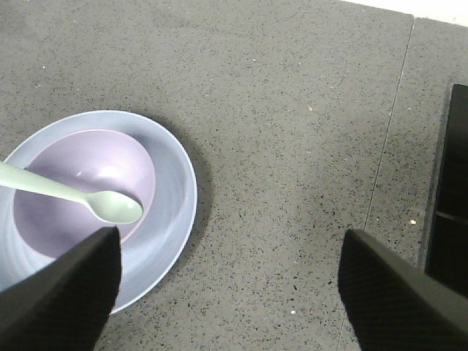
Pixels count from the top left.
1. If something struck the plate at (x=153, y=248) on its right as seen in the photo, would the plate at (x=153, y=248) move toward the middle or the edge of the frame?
the edge
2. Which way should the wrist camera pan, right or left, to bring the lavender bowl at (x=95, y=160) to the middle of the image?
left
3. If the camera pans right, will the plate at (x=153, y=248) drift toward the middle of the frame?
no
